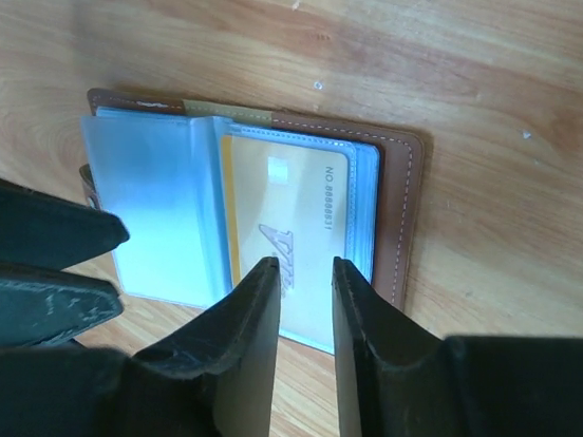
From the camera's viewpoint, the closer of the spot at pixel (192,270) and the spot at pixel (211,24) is the spot at pixel (211,24).
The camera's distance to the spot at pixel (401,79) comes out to 5.5 inches.
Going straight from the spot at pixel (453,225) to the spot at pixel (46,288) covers 5.1 inches.
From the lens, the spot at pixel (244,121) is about 7.0 inches away.
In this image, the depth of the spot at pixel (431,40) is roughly 5.2 inches.
